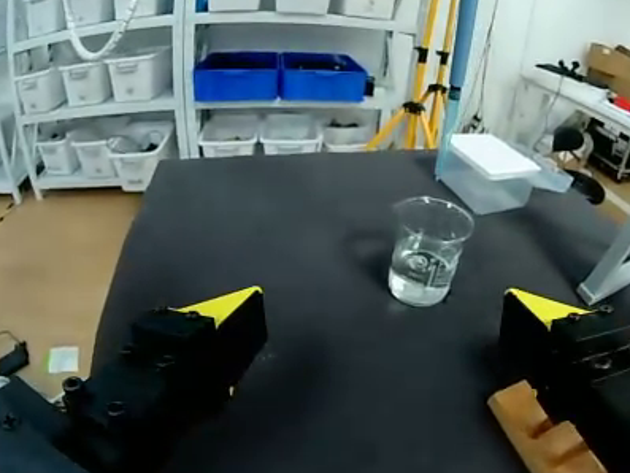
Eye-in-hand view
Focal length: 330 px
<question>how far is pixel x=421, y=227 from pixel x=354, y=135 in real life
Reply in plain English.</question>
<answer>Best guess: 5.9 ft.</answer>
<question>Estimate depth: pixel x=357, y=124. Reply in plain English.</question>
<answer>Estimated at 6.9 ft.</answer>
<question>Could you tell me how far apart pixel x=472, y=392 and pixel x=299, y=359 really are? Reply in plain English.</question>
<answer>I'd say 0.4 ft.</answer>
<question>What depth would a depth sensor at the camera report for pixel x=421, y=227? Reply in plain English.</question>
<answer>It's 0.9 ft away.</answer>
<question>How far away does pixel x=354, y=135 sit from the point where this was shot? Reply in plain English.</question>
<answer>I'd say 6.4 ft.</answer>
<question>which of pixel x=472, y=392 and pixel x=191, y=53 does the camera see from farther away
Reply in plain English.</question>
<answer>Pixel x=191, y=53 sits farther back.</answer>
